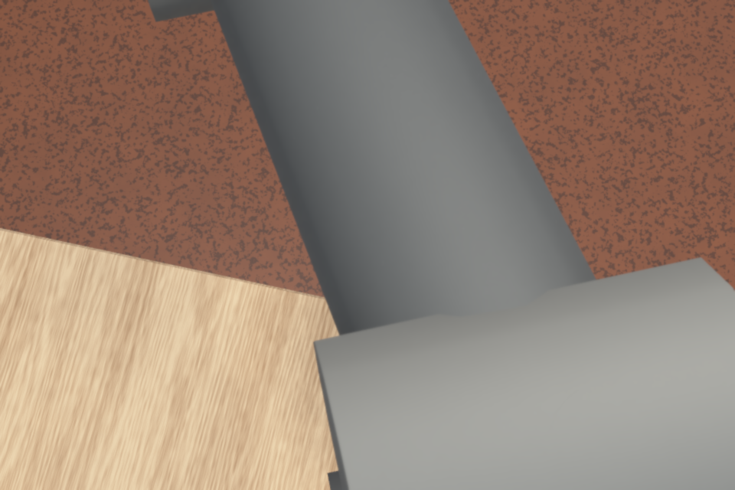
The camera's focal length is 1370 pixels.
### Does pixel <515, 455> lie farther from the camera than pixel <475, 23>?
[1] Yes
[2] No
2

### Report the depth value at pixel <540, 283>.
[1] 0.53 meters
[2] 0.33 meters
2

### Which is nearer to us in this shot, pixel <540, 340> or pixel <67, 195>?
[1] pixel <67, 195>
[2] pixel <540, 340>
2

### What's the camera's distance to pixel <573, 213>?
[1] 1.64 meters
[2] 3.59 meters
[3] 0.75 meters
[4] 7.85 meters
1

### How far does pixel <350, 53> lie from the point of view of this shot?
[1] 0.37 meters
[2] 0.19 meters
1

